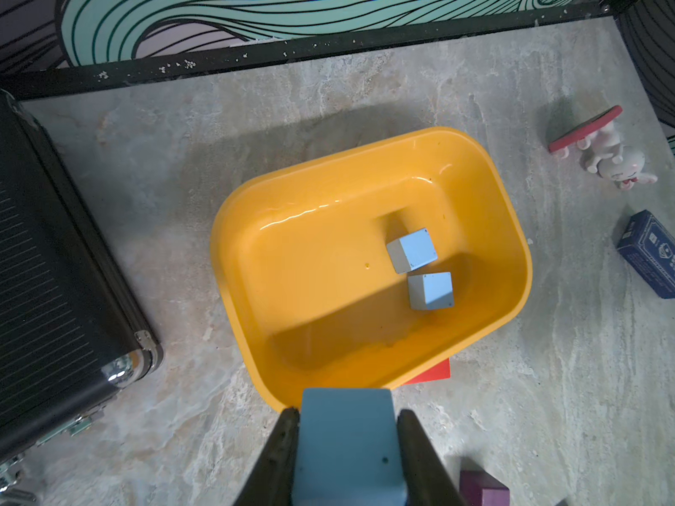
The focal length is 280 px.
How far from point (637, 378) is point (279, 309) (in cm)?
42.9

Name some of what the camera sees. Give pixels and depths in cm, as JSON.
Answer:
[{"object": "orange-yellow tub", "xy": [317, 271], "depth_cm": 26.3}, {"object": "black ribbed case", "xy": [10, 262], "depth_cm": 16.5}, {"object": "navy card packet", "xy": [654, 254], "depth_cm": 34.1}]

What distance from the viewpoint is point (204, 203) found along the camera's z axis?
0.838 ft

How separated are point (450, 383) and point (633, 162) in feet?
1.099

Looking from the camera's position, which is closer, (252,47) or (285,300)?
(285,300)

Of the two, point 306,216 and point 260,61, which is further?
point 260,61

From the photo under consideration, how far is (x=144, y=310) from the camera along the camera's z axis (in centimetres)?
23.1

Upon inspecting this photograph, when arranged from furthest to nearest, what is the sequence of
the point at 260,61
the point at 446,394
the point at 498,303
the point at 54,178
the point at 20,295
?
the point at 260,61, the point at 446,394, the point at 498,303, the point at 54,178, the point at 20,295

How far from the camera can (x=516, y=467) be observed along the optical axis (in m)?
0.277

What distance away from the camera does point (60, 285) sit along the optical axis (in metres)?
0.168

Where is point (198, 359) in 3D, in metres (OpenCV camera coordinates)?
(-0.113, 0.082, 0.233)

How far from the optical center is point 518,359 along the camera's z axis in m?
0.298

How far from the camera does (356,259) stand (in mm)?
274

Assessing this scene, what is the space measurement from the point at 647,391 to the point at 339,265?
0.404 meters

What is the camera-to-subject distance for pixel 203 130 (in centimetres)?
26.7

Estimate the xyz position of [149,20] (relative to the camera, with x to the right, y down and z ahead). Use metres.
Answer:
(-0.167, -0.195, 0.262)

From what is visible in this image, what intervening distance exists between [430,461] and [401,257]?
0.659 ft

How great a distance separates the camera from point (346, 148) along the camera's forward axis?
29.5 centimetres
